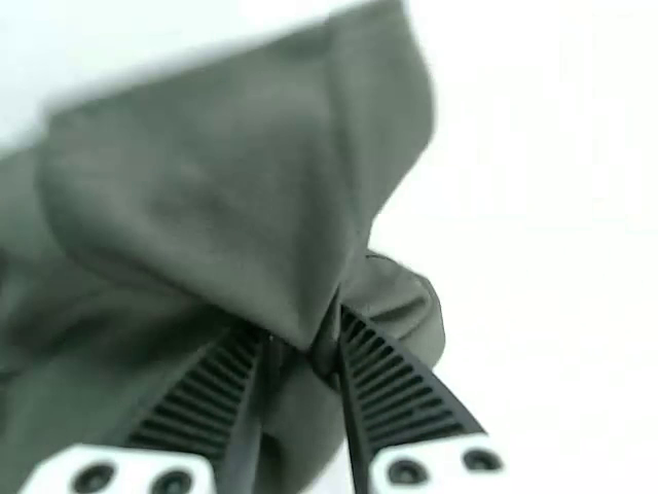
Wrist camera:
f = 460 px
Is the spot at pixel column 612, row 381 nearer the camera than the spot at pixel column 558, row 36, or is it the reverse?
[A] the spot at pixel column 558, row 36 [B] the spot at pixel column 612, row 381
A
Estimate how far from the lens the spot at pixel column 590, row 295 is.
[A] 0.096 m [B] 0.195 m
B
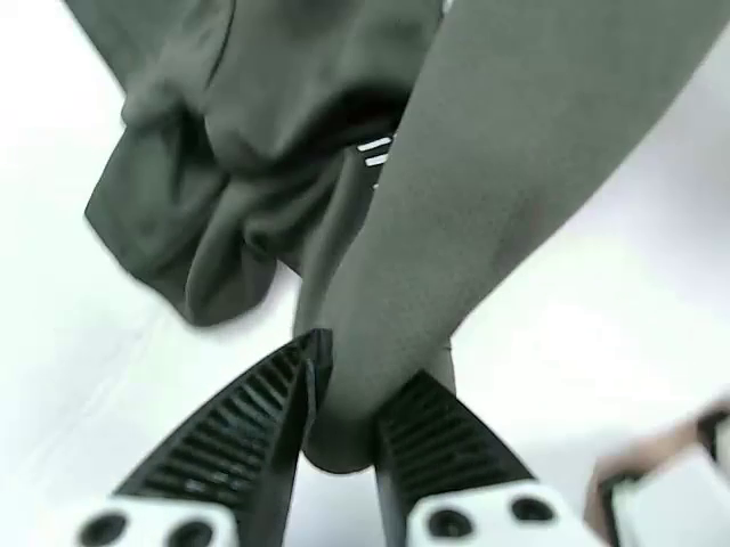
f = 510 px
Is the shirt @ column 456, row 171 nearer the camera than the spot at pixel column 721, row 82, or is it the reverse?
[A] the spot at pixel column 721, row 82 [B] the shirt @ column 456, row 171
B
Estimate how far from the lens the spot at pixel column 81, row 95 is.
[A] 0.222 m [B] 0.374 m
A
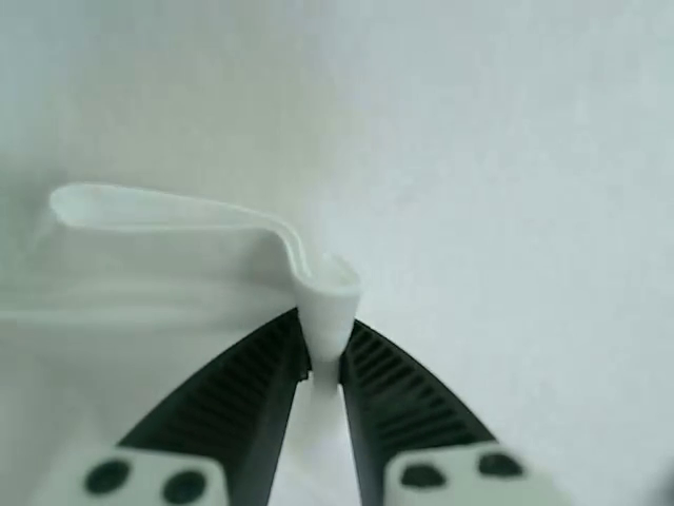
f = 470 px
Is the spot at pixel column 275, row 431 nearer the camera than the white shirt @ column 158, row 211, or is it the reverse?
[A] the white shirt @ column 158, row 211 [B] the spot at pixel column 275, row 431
B
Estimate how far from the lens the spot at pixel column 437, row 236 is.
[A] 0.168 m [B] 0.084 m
A
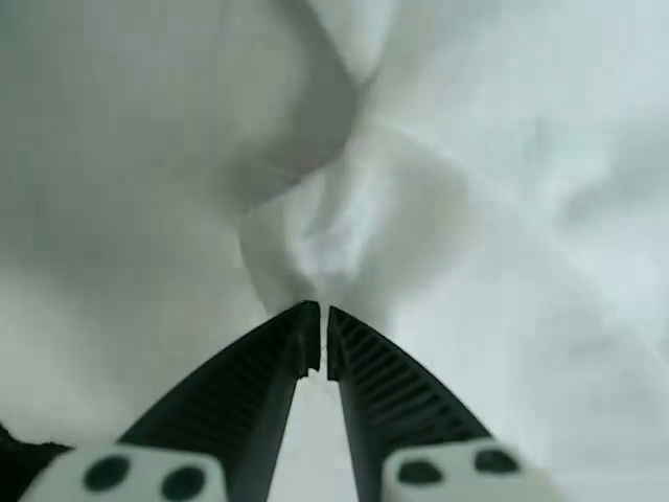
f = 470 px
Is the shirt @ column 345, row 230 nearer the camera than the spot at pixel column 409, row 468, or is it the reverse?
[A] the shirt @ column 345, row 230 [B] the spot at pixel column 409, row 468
B
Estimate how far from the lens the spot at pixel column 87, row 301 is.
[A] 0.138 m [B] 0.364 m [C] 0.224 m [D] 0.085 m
A
